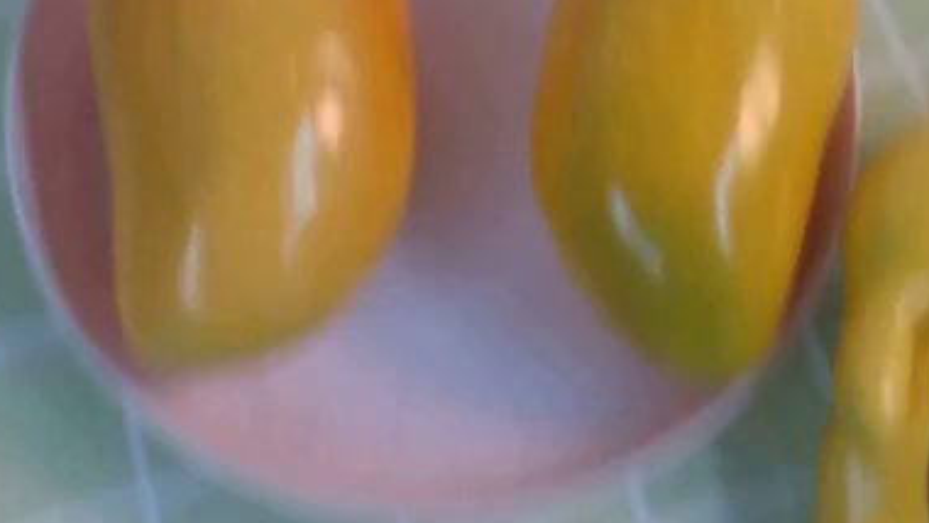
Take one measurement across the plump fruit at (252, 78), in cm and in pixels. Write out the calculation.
True span ≈ 6.3 cm
Opposite edges: (99, 94), (412, 63)
Apparent span = √((412 − 99)² + (94 − 63)²) = 315 px
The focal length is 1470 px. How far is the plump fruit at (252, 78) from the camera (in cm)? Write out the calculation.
Depth = focal length × true span / apparent span = 1470 × 6.3 / 315 = 29.4 cm
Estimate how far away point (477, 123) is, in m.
0.336
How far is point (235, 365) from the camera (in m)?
0.290
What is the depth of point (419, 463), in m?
0.301
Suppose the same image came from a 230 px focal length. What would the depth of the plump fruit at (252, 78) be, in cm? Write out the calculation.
Depth = focal length × true span / apparent span = 230 × 6.3 / 315 = 4.6 cm
